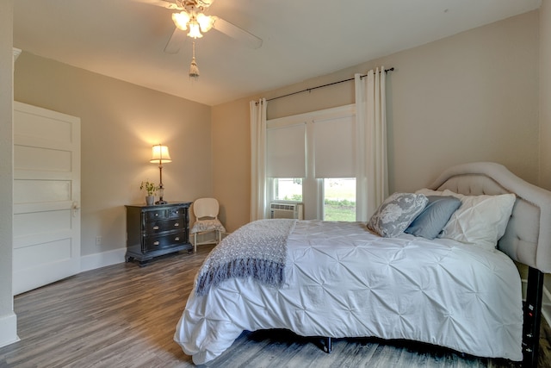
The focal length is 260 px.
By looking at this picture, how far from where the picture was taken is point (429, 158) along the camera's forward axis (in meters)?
2.82

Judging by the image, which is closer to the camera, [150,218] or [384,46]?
[384,46]

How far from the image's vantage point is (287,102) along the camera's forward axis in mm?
4016

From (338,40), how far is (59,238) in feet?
12.9

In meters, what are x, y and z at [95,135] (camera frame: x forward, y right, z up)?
(3.54, -2.49, 0.67)

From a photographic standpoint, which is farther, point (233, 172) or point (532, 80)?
point (233, 172)

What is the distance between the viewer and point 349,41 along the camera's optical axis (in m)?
2.75

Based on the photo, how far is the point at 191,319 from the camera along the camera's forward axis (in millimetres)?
1682

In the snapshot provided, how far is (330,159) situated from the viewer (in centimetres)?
357

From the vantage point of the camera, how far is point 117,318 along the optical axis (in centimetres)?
219

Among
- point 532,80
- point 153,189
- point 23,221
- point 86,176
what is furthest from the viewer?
point 153,189

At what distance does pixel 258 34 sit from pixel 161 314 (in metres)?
2.83

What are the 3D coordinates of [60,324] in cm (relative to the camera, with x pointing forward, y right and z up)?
(210, -177, -116)

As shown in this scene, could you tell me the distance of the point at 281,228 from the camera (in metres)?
2.23

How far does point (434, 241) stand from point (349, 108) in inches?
82.7

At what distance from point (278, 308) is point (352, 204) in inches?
83.0

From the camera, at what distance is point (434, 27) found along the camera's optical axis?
98.4 inches

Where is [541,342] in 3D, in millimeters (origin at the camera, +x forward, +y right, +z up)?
(1772, 1845, -1101)

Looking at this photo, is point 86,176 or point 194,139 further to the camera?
point 194,139

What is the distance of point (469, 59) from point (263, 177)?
2.91m

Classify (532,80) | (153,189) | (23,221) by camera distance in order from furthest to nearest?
(153,189) → (23,221) → (532,80)

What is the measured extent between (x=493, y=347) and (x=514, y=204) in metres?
0.93

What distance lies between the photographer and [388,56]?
10.0ft
